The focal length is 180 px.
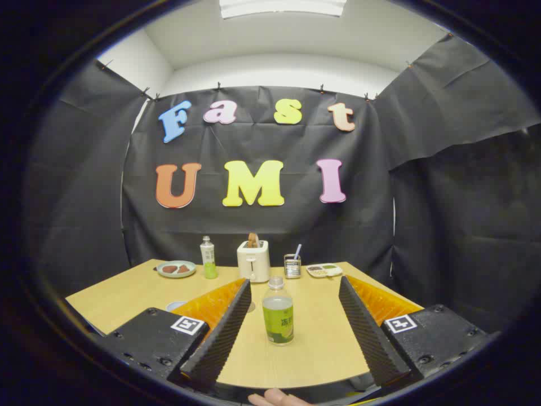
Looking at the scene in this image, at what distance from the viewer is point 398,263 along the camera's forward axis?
2.907 feet

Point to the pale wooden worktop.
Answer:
(319, 344)

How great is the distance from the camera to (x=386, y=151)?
39.65 inches

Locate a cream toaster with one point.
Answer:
(254, 260)

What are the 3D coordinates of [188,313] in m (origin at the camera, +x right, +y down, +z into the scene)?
(-0.055, 0.077, 0.084)

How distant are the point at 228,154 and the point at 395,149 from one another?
1.042 meters

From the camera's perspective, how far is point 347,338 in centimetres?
27.0

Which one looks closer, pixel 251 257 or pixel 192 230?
pixel 251 257

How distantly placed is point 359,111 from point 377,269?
1324 mm

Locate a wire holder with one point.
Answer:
[292, 266]

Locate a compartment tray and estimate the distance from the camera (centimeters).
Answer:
(325, 270), 70.9 centimeters

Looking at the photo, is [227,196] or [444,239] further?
[227,196]

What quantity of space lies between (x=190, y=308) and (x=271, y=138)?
1100 millimetres

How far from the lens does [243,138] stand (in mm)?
1040

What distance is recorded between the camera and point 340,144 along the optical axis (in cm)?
105.7

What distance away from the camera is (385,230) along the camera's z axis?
969 mm

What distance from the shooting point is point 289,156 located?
3.426 ft

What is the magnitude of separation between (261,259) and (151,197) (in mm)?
816

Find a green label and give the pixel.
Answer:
[278, 312]

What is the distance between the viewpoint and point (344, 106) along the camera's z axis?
1093 millimetres

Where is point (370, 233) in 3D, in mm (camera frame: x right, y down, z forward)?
(609, 214, 982)

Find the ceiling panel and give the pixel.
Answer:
(282, 6)
